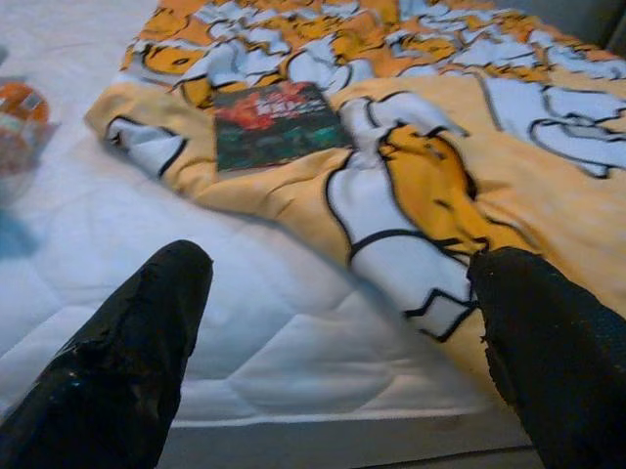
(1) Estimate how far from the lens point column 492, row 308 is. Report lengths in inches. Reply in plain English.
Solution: Looks like 3.6 inches.
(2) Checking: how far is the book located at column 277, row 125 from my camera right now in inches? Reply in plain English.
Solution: I'd estimate 17.4 inches.
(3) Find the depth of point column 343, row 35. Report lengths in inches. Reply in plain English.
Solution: Estimated at 28.1 inches.
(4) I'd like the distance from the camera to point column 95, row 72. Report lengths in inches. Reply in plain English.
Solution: Close to 24.2 inches.
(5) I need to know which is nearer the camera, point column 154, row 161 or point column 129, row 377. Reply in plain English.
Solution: point column 129, row 377
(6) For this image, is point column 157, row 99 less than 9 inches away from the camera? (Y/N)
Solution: N
